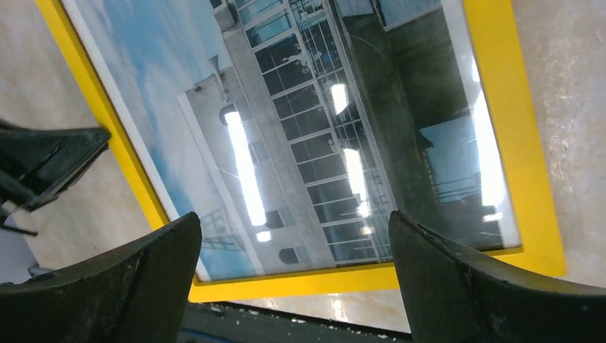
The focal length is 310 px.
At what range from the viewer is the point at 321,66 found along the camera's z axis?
8.53 inches

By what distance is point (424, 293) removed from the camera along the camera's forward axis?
0.346ft

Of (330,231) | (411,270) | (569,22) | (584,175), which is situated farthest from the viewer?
(330,231)

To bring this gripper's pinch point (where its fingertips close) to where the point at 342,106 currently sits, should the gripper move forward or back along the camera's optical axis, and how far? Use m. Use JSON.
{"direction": "forward", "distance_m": 0.072}

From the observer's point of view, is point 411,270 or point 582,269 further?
point 582,269

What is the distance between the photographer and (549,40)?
16.9 centimetres

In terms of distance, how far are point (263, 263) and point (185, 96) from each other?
170 millimetres

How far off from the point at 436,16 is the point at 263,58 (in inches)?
4.73

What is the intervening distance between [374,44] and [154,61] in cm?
19.0

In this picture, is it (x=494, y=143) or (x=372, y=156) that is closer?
(x=494, y=143)

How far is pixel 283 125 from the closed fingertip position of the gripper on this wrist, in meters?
0.112

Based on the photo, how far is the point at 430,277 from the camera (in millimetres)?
101

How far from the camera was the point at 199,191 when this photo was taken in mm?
300

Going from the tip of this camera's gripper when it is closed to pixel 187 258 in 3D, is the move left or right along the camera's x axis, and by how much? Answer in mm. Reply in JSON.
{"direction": "left", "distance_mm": 43}

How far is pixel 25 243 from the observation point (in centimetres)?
66.9

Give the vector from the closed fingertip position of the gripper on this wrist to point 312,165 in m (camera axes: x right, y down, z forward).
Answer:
(0.011, -0.027, 0.097)

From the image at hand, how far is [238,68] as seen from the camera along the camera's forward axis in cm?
24.2

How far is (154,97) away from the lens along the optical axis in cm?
28.1

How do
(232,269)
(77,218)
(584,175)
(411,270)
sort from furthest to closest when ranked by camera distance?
(77,218) → (232,269) → (584,175) → (411,270)

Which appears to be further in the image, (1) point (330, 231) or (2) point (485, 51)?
(1) point (330, 231)

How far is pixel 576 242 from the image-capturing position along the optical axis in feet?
0.650

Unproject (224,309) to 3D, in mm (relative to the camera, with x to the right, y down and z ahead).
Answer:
(-103, 179, 405)

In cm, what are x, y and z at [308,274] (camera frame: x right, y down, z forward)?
(0.5, 9.1, 28.0)

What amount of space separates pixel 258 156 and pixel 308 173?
46mm

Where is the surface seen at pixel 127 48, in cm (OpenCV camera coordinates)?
(-15.7, -11.2, 27.3)

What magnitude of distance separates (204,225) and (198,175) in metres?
0.054

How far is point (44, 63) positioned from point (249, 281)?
376 mm
